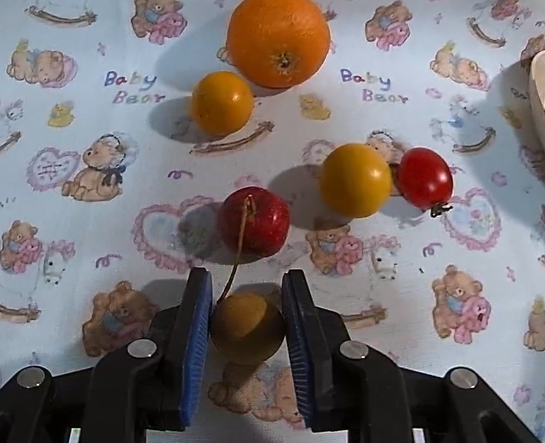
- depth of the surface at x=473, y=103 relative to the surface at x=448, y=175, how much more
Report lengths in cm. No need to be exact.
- approximately 5 centimetres
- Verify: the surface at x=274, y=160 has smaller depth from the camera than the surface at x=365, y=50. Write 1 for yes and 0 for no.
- 1
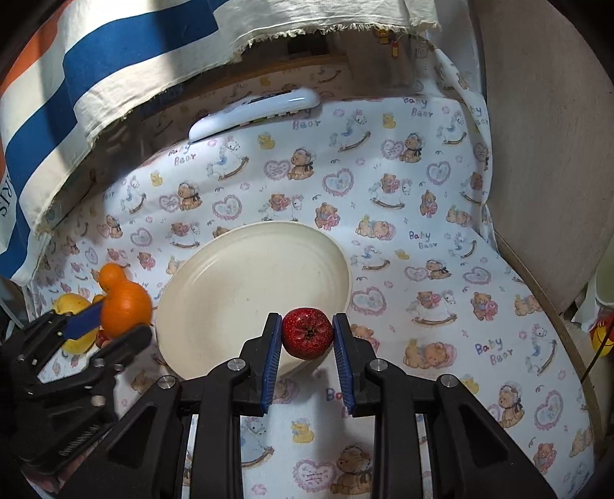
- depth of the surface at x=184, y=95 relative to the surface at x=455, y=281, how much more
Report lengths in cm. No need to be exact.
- approximately 6 centimetres
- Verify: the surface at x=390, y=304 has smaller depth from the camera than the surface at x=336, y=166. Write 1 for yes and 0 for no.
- 1
